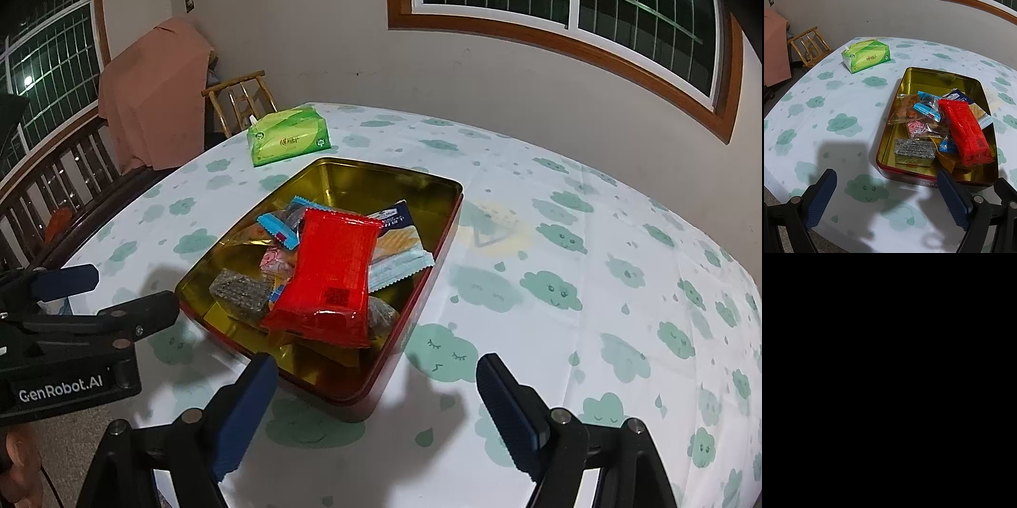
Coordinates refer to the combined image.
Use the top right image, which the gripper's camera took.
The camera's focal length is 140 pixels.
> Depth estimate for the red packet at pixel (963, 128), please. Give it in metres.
0.170 metres
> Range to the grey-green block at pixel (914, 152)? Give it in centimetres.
19.0 centimetres
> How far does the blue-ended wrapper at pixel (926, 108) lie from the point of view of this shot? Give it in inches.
7.9 inches
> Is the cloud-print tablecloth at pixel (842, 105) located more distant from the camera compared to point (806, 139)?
yes
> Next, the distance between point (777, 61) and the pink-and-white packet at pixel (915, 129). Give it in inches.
80.6 inches
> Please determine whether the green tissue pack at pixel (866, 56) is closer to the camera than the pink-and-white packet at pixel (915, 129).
no
